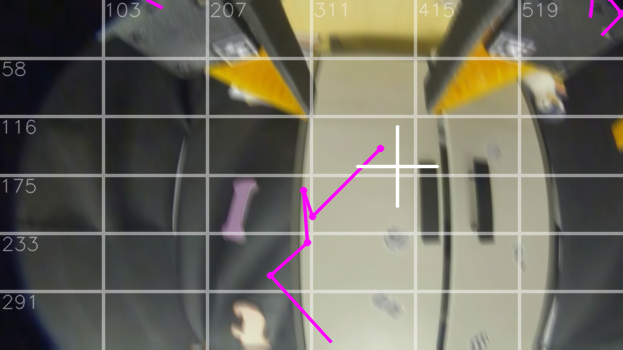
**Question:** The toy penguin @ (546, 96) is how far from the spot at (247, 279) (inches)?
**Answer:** 52.4 inches

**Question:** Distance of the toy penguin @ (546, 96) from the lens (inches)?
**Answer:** Maybe 16.2 inches.

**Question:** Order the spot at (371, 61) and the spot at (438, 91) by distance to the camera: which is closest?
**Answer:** Looks like the spot at (438, 91).

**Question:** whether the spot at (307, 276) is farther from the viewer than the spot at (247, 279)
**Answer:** No

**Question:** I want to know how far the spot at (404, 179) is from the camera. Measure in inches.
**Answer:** Estimated at 14.7 inches.

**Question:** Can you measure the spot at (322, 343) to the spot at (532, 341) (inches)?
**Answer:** The distance is about 18.2 inches.

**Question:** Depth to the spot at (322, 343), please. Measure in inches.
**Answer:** It's about 13.0 inches away.

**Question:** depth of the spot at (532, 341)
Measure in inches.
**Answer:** 8.5 inches.

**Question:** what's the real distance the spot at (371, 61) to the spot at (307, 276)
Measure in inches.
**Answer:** About 20.0 inches.

